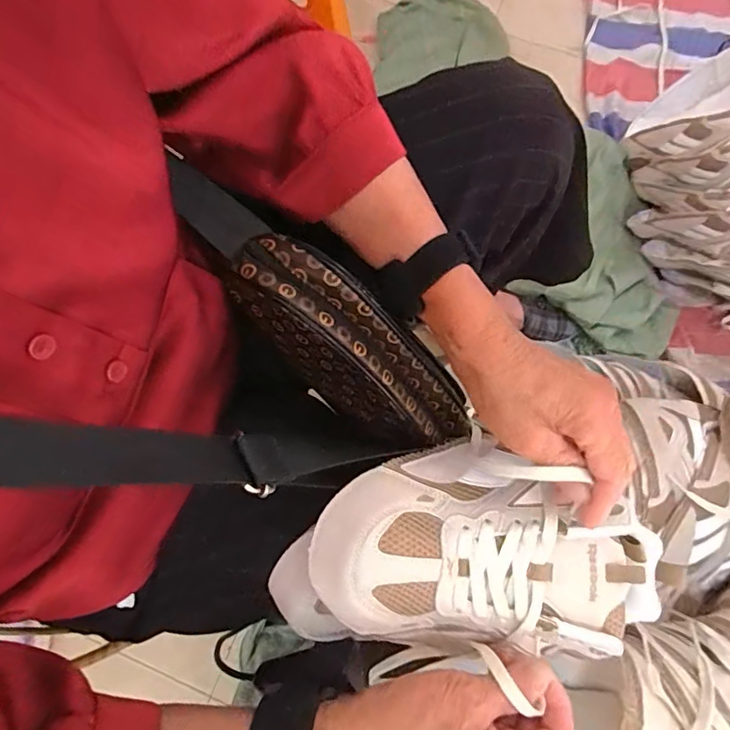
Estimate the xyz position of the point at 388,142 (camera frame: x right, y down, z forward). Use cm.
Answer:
(1.5, -14.0, 31.8)

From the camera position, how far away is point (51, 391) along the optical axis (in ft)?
0.776

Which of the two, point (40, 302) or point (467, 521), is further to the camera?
point (467, 521)

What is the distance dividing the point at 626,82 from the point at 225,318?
1047 mm

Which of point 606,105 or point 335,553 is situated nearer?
point 335,553

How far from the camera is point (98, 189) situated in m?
0.231

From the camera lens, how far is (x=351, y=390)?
0.387 m

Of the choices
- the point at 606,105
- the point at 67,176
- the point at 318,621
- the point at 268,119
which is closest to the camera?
the point at 67,176

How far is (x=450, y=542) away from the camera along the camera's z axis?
1.037ft

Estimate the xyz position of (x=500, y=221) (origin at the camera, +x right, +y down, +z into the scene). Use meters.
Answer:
(0.109, -0.116, 0.408)

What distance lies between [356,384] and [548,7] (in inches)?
43.90

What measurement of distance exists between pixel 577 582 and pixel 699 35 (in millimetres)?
1246

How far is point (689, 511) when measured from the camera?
430 mm

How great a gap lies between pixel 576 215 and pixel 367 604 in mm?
427

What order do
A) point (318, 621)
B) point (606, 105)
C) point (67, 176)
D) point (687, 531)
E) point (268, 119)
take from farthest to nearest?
point (606, 105), point (687, 531), point (318, 621), point (268, 119), point (67, 176)

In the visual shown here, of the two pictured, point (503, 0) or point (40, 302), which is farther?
point (503, 0)

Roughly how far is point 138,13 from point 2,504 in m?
0.233

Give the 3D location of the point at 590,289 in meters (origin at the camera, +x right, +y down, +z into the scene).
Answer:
(0.328, -0.111, 0.740)

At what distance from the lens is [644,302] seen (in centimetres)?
76.8

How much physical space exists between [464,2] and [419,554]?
1148mm

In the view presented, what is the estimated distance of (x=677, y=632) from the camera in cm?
39.9

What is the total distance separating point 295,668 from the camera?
35.6 centimetres

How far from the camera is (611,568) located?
326 millimetres
